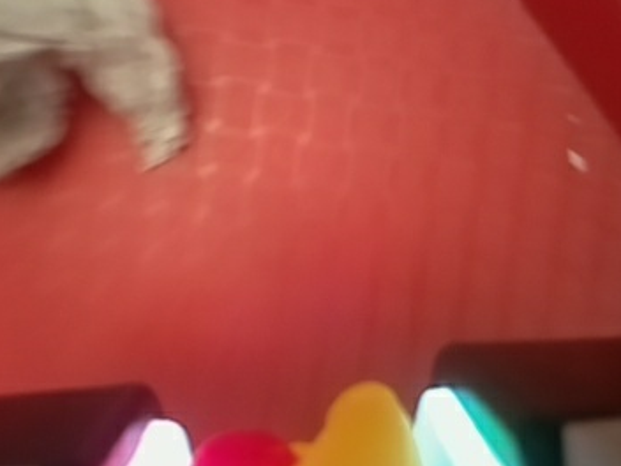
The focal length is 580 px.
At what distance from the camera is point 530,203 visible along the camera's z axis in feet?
0.354

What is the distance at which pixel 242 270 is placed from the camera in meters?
0.107

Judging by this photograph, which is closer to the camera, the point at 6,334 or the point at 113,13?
the point at 113,13

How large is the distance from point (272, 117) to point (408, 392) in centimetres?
5.6

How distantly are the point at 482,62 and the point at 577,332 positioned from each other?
0.054m

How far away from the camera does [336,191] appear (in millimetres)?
106

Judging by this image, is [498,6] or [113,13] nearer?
[113,13]

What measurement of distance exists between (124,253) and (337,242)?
1.54 inches

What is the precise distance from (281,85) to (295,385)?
55 mm

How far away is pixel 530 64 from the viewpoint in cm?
10.6

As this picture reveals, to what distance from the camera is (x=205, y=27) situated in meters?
0.103

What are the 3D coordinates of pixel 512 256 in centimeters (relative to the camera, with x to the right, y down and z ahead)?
(3.7, 0.4, 10.8)

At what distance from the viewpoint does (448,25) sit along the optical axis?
0.343 ft

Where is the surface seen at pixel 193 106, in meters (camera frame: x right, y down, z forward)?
(-0.021, -0.023, 0.104)

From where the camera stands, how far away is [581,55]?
0.336 feet

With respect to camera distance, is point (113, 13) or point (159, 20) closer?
point (113, 13)

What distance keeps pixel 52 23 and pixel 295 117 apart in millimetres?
44

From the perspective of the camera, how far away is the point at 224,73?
0.341ft

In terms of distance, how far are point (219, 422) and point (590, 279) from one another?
0.074 meters

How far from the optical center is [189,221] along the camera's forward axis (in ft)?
0.347

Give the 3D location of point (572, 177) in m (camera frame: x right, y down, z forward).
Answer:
(0.049, -0.010, 0.108)
